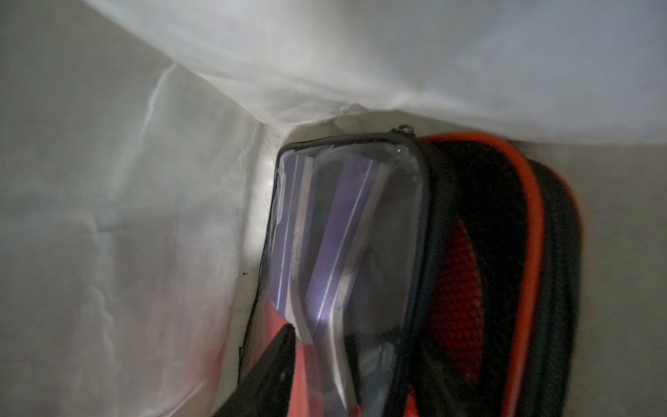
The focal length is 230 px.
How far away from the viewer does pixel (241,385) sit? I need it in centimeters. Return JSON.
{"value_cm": 6.9}

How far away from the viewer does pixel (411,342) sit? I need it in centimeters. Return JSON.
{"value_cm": 8.0}

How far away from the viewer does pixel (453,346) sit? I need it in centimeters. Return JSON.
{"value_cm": 8.5}

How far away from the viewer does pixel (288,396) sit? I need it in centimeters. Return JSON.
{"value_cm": 9.1}

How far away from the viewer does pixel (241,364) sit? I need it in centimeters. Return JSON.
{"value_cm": 20.0}

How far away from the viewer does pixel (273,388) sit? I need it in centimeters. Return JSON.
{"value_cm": 7.8}

